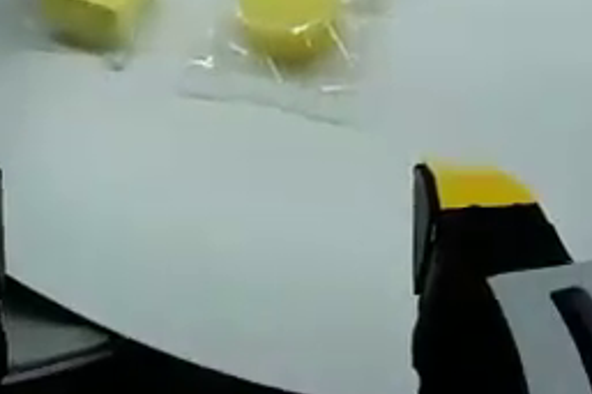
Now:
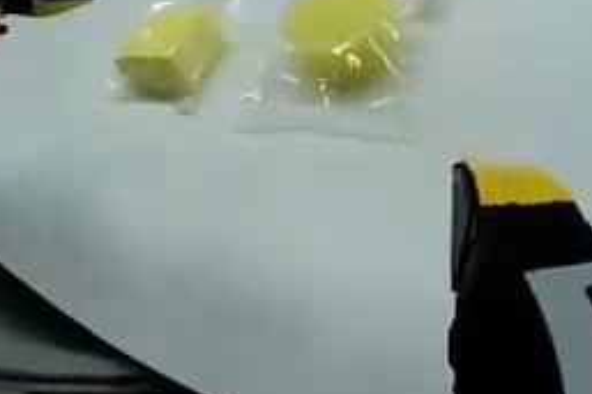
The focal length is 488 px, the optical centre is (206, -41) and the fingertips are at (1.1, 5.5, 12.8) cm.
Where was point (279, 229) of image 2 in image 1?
[240, 203]
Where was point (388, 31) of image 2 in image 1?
[344, 20]
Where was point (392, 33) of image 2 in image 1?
[348, 22]
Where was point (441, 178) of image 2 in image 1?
[400, 178]
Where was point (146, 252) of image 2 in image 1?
[96, 217]
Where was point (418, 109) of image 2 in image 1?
[366, 97]
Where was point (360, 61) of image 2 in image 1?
[313, 43]
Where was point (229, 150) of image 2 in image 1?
[176, 114]
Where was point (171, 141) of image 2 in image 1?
[111, 97]
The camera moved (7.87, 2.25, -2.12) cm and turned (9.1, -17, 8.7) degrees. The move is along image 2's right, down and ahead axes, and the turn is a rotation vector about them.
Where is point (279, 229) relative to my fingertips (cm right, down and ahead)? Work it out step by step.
Match in image 1: (240, 203)
Lens distortion: significant, but it mostly cancels in the depth
Corrected for the turn = (240, 203) rotated by (-9.1, 17, -8.7) degrees = (457, 315)
Parallax in x = 457 − 279 = 178 px
Pixels from centre = 457 − 206 = 251 px
Depth = (focal length × move right − pixels from centre × move ahead) / parallax = (488 × 7.87 − 251 × (-2.12)) / 178 = (3840.56 − (-532.12)) / 178 = 4372.68 / 178 = 24.6 cm
Right of the camera ≈ 4.2 cm
Down from the camera ≈ 15.4 cm
Offset = (right, down, depth) − fingertips = (4.2, 15.4, 24.6) − (1.1, 5.5, 12.8) = (3.1, 9.9, 11.8) cm
Between the fingers? no
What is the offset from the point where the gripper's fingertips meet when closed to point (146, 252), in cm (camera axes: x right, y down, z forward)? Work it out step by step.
Match in image 1: (96, 217)
Lens distortion: significant, but it mostly cancels in the depth
Corrected for the turn = (96, 217) rotated by (-9.1, 17, -8.7) degrees = (289, 327)
Parallax in x = 289 − 146 = 143 px
Pixels from centre = 289 − 206 = 83 px
Depth = (focal length × move right − pixels from centre × move ahead) / parallax = (488 × 7.87 − 83 × (-2.12)) / 143 = (3840.56 − (-175.96)) / 143 = 4016.52 / 143 = 28.1 cm
Right of the camera ≈ -4.0 cm
Down from the camera ≈ 19.5 cm
Offset = (right, down, depth) − fingertips = (-4.0, 19.5, 28.1) − (1.1, 5.5, 12.8) = (-5.1, 14.0, 15.3) cm
Between the fingers? no
